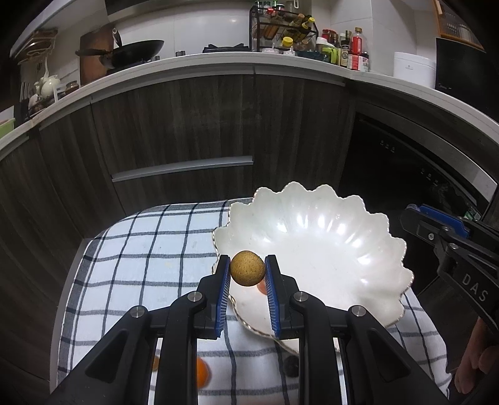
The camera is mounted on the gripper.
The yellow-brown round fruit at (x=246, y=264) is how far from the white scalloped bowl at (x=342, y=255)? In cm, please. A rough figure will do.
About 24 cm, straight-line.
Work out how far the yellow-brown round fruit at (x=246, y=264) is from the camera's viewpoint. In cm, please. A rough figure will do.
Approximately 11 cm.
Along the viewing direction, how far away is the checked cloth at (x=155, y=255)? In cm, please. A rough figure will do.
Maybe 29 cm.
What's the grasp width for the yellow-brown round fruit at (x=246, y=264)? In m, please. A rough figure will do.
Roughly 0.02 m.
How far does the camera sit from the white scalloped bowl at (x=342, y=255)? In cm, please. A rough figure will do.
The white scalloped bowl at (x=342, y=255) sits about 29 cm away.
